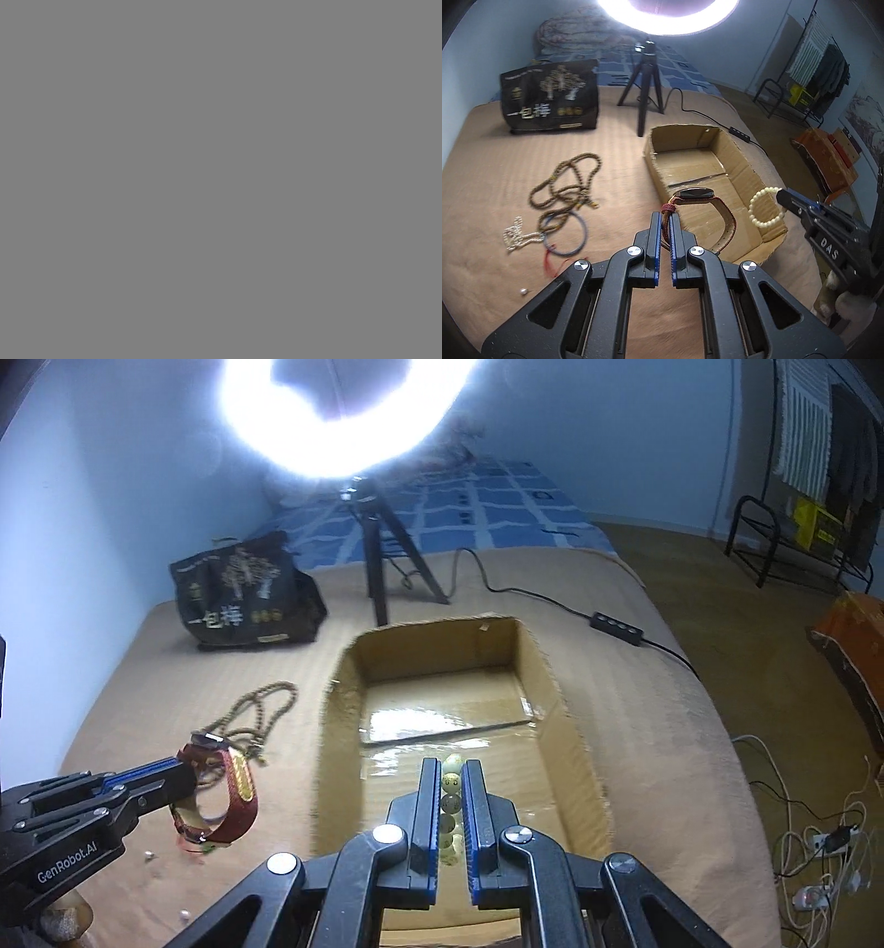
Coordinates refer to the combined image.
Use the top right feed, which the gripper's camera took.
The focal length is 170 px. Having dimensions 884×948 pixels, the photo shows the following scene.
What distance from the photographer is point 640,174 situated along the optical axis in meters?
0.302

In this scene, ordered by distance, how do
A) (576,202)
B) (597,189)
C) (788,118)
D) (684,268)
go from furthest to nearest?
(788,118) > (597,189) > (576,202) > (684,268)

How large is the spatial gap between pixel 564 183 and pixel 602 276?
0.240 m

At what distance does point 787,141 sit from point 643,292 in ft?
5.915

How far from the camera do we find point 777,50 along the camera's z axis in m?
1.313

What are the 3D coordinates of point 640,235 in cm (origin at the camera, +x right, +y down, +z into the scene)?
(-1.3, 3.6, 9.5)

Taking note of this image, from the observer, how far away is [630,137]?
14.10 inches

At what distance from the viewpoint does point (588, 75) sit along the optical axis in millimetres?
264

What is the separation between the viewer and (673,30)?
233 mm

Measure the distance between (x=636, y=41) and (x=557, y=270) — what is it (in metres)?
1.160

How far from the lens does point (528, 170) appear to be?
0.245 metres

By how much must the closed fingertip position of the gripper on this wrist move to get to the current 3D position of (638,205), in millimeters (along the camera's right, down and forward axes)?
(-40, 15, 135)

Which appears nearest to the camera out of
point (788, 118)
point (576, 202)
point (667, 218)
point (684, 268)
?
point (684, 268)

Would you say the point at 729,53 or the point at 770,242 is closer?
the point at 770,242

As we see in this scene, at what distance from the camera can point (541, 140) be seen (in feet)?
0.958

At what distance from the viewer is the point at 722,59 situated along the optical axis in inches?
57.62

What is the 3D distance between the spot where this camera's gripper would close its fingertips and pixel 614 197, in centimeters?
15.5

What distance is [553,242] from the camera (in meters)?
0.193

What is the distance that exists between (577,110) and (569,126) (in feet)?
0.136

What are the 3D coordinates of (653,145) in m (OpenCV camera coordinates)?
(-0.020, -0.053, 0.315)

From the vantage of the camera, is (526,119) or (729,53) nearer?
(526,119)

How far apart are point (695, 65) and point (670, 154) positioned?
5.351ft

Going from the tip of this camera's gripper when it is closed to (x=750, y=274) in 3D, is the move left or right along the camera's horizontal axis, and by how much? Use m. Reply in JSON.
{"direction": "right", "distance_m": 0.038}

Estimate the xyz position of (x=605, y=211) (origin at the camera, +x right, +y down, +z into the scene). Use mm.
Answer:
(-89, 58, 245)

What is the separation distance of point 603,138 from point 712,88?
0.599 meters

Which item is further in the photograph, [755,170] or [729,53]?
[729,53]

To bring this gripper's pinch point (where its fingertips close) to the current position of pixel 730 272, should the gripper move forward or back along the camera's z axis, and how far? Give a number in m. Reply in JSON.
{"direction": "back", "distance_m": 0.066}
